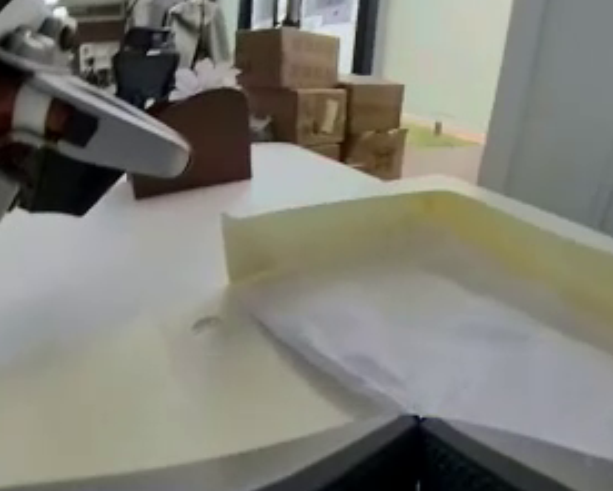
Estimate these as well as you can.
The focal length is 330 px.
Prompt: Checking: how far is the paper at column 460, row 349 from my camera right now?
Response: About 7.0 inches.

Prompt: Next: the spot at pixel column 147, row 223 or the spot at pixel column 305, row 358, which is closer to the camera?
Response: I'd say the spot at pixel column 305, row 358.

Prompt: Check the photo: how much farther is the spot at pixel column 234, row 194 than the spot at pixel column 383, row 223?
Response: by 7.1 inches

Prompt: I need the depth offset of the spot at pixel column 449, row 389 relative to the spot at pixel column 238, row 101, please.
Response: Something like -10.6 inches.

